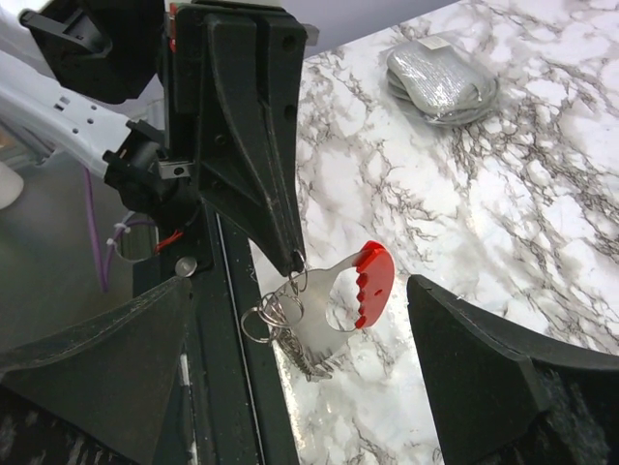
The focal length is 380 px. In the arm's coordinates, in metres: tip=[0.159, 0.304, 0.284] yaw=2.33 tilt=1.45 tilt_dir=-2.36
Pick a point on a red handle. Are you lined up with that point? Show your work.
Red handle: at (374, 265)
Where the gripper would land if it went straight down: (358, 401)
Error right in the picture ≈ 0.031 m
Error up in the picture ≈ 0.045 m
Picture right, in the arm's axes = (cos(yaw), sin(yaw)) = (cos(2.33), sin(2.33)) = (-0.688, 0.725)
Picture up, in the arm's axes = (-sin(yaw), cos(yaw)) = (-0.725, -0.688)
Move = error right × picture right + error up × picture up = 0.031 × (-0.688, 0.725) + 0.045 × (-0.725, -0.688) = (-0.054, -0.008) m
Target = tip + move = (0.159, 0.304) + (-0.054, -0.008) = (0.105, 0.296) m
Length of the move = √((-0.054)² + (-0.008)²) = 0.055 m
Lined up (within 0.02 m)? 0.055 ≥ 0.02, so no
